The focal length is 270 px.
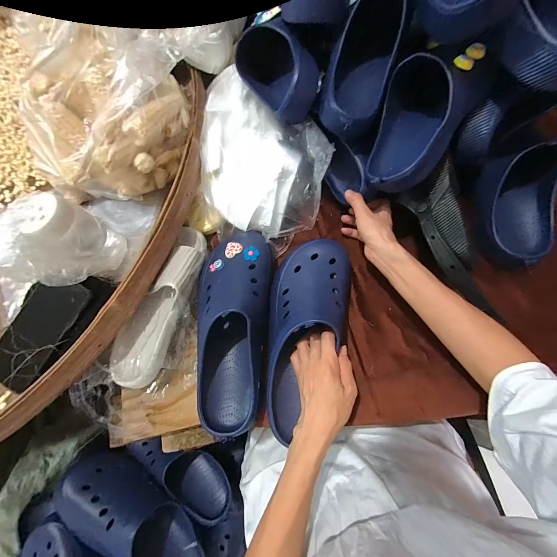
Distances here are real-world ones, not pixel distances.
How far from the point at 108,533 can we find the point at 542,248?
0.827 meters

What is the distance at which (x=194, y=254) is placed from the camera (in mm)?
431

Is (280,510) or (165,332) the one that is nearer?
(280,510)

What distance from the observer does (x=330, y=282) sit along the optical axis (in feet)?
1.305

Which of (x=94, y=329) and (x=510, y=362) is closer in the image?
(x=510, y=362)

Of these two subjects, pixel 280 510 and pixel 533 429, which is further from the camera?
pixel 280 510

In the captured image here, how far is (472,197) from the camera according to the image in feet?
1.477

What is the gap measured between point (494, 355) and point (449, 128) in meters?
0.293

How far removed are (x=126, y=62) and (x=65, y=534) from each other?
0.746 metres

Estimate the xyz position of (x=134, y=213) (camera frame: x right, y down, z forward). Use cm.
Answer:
(-27.2, -12.2, 50.7)

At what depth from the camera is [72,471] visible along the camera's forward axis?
0.476 metres

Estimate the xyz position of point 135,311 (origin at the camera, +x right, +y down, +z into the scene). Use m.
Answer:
(-0.210, 0.049, 0.396)

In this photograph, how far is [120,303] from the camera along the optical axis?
367 mm

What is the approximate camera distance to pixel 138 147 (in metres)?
0.395

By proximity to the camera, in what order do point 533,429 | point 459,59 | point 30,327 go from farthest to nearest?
point 30,327, point 459,59, point 533,429

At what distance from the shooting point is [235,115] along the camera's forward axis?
46.0cm

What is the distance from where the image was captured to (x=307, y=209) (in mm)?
426

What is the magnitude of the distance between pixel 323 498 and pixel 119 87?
63.1 cm

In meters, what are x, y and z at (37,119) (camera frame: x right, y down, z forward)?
(-0.337, -0.223, 0.376)

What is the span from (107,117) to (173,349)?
33.3 centimetres

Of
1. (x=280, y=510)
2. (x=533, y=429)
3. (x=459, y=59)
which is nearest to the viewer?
(x=533, y=429)

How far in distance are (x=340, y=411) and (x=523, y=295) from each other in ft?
1.183

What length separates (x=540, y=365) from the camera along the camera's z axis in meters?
0.300
